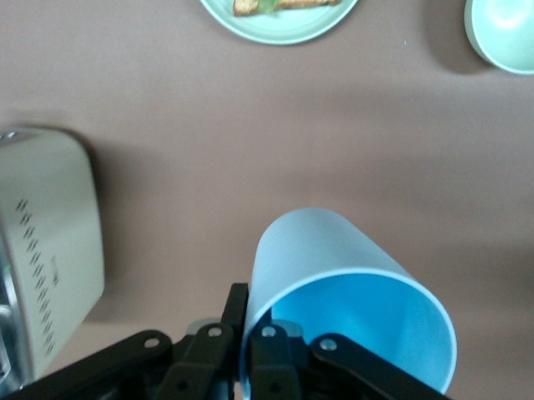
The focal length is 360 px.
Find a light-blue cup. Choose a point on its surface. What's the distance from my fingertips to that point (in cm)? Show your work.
Where the fingertips would meet: at (250, 317), depth ≈ 16.4 cm
Light-blue cup: at (345, 286), depth ≈ 20.1 cm
Ahead = object depth - fingertip depth = 20.1 - 16.4 = 3.7 cm
Right of the fingertips ≈ 5.1 cm
Down from the fingertips ≈ -0.3 cm
Distance = √(ahead² + right² + down²) = √(3.7² + 5.1² + (-0.3)²) = 6.3 cm
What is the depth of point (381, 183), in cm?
46.3
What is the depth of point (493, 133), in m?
0.444
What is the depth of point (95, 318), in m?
0.528
